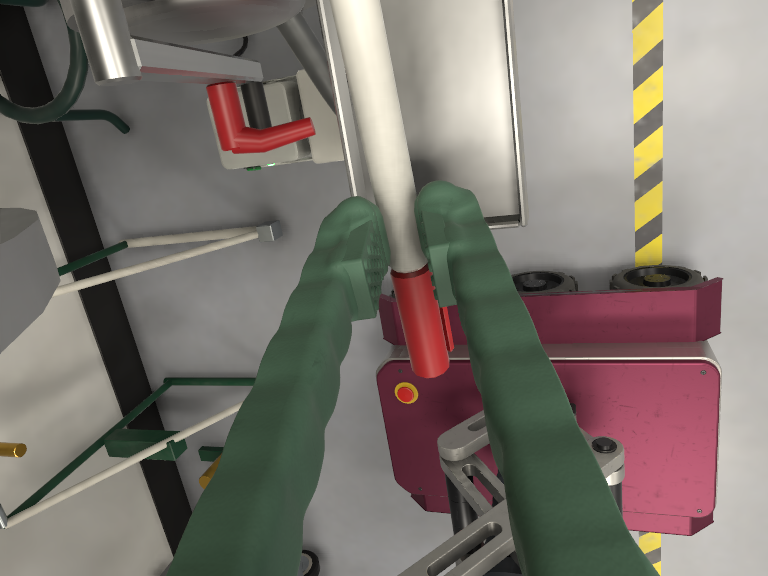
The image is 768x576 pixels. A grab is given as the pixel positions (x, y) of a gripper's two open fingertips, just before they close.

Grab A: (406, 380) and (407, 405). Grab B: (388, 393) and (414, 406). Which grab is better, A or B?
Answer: A

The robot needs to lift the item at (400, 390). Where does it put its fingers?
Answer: [[393, 386], [419, 399]]

